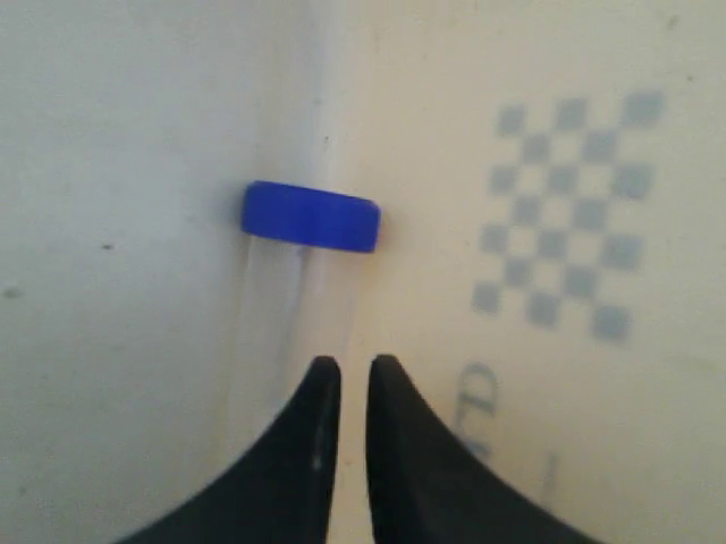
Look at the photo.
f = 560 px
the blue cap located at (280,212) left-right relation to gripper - Left.
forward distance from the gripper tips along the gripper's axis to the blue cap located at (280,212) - 3.3 centimeters.
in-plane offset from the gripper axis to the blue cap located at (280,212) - 1.9 centimeters left; 3.1 centimeters up.
